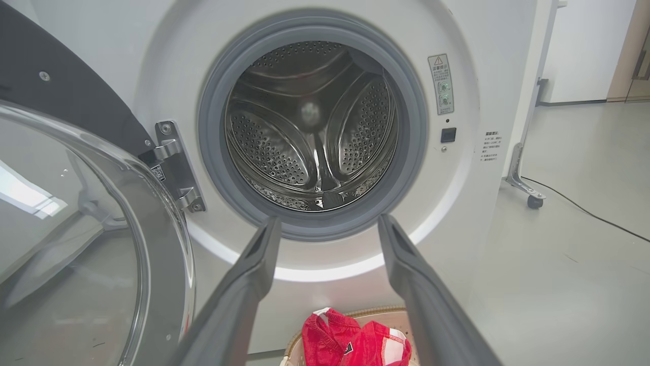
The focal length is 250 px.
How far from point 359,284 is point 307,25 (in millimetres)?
415

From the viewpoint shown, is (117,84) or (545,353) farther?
(545,353)

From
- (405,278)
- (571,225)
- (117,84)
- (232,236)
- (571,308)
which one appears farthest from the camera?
(571,225)

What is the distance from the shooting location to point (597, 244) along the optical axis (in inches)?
33.49

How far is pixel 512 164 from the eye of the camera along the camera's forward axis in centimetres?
100.7

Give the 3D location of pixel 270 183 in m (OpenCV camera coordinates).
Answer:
(-0.090, -0.017, 0.397)

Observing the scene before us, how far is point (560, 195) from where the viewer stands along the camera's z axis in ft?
3.782

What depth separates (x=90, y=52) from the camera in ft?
0.853

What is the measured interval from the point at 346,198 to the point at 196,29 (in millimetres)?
300

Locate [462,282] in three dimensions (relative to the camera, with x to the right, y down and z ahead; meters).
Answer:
(0.277, 0.179, 0.496)

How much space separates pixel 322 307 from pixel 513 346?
17.30 inches

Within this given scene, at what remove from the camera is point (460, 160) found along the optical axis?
1.244 feet

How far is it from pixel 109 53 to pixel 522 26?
18.98 inches

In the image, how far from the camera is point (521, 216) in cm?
98.1

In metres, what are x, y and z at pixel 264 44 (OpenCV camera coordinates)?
(-0.073, -0.177, 0.289)

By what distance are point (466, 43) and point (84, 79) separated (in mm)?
407

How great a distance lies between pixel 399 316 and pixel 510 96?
1.316ft

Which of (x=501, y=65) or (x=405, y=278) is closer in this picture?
(x=405, y=278)

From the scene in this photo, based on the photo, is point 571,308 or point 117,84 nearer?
point 117,84

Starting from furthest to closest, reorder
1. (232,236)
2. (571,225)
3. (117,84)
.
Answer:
(571,225), (232,236), (117,84)

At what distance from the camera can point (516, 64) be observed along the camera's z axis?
309 millimetres

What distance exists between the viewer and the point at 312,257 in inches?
17.38

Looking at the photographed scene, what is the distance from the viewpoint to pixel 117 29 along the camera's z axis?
0.252 m
